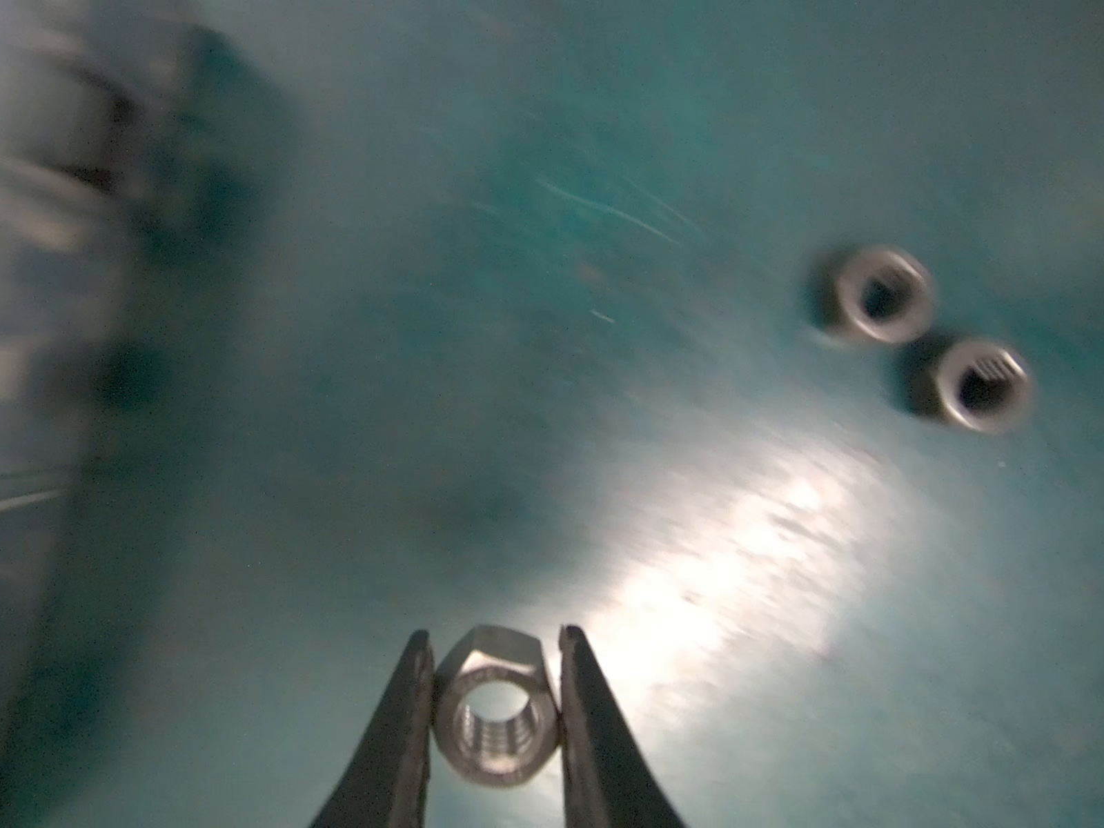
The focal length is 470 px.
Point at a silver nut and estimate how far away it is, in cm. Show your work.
Location: (880, 283)
Edge pixels: (883, 247), (883, 342)
Size in the image = 342 - 247 = 95 px
True size ≈ 2.4 cm
Distance = focal length × true size / size in the image = 470 × 2.4 / 95 = 11.9 cm
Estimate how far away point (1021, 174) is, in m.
0.119
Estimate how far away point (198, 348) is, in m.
0.148
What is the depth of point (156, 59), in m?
0.134
